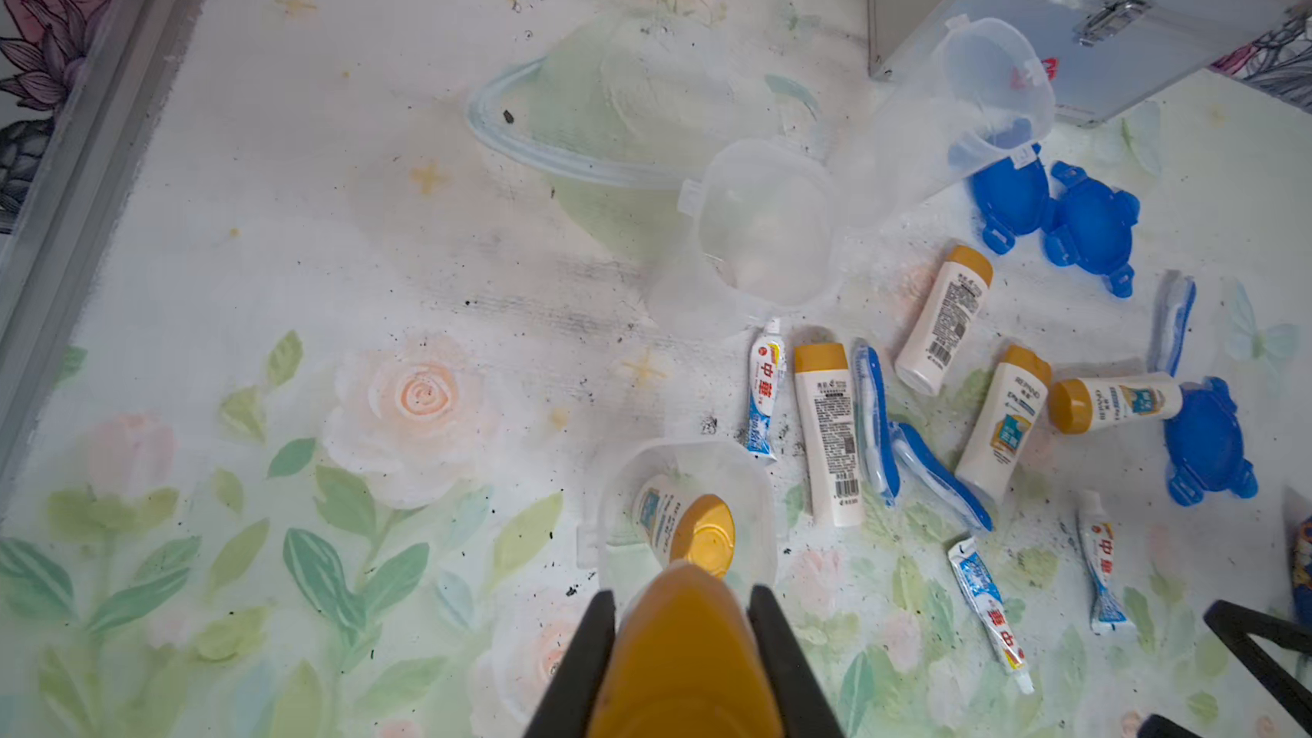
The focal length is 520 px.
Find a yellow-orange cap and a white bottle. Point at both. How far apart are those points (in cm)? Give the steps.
Yellow-orange cap: pixel (817, 357), depth ≈ 36.7 cm
White bottle: pixel (1022, 376), depth ≈ 41.1 cm
Gap across the image ≈ 17.5 cm
Depth gap = 41.1 − 36.7 = 4.4 cm
Total distance = √(gap across the image² + depth gap²) = √(17.5² + 4.4²) = 18.0 cm
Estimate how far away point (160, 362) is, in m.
0.28
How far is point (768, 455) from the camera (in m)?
0.35
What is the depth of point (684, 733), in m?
0.06
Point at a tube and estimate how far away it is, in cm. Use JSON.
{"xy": [971, 575], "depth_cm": 38.6}
